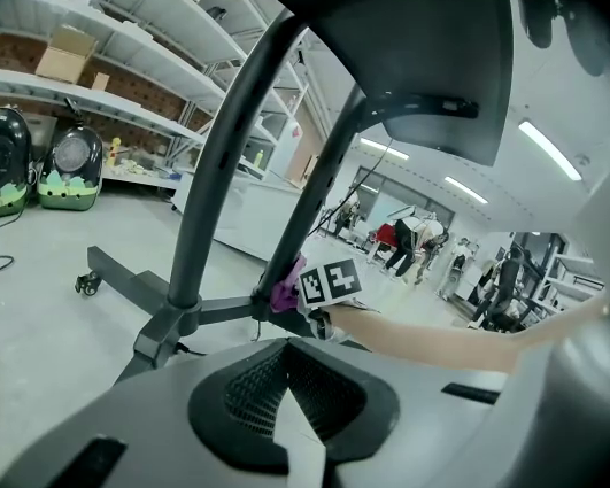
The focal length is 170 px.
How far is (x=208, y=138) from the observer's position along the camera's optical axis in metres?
0.18

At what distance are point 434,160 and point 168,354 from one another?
17.486 ft

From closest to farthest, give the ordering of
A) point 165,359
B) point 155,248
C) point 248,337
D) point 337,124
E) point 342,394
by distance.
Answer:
point 342,394 < point 165,359 < point 337,124 < point 248,337 < point 155,248

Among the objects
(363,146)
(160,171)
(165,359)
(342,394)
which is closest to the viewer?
(342,394)

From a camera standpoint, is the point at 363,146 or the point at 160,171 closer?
the point at 160,171

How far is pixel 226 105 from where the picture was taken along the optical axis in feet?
0.56

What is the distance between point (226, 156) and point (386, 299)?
1538 millimetres

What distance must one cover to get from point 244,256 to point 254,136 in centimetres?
201.3

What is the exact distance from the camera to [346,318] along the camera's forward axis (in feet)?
0.85

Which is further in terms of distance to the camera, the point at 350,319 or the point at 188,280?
the point at 350,319

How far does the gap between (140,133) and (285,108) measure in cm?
166.3

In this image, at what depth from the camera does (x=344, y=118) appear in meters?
0.31

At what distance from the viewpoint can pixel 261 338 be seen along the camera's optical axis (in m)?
0.43

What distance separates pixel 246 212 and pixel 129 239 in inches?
21.75

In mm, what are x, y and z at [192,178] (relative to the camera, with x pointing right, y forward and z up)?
(-720, 958, 440)

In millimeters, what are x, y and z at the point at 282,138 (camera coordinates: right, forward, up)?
(-284, 2165, 1448)

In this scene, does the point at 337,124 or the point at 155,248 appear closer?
the point at 337,124

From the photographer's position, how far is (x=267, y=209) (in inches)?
31.93

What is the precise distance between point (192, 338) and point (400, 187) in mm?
6543

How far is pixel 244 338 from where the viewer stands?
1.294 feet

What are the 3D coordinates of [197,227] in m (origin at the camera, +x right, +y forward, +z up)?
(-0.142, 0.203, 0.023)

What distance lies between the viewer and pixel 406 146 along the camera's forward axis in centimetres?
377.9

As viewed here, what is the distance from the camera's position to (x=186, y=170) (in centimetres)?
96.7
